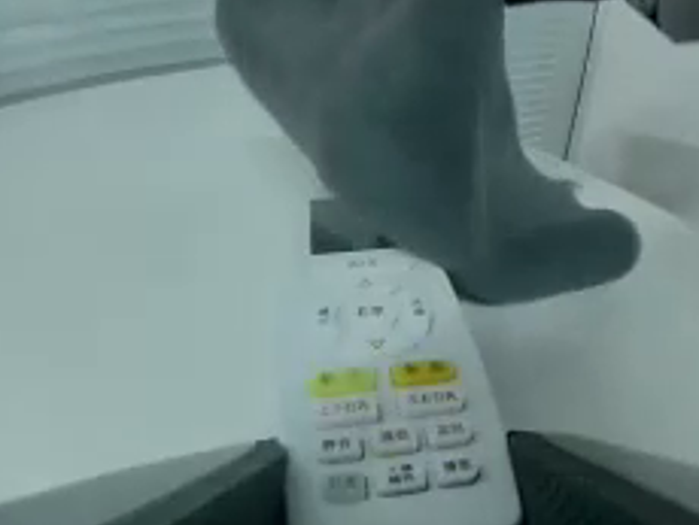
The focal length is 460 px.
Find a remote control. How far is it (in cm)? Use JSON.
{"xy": [393, 405], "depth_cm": 9.6}
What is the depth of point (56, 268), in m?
0.171
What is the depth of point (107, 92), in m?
0.400
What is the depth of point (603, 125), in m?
0.812
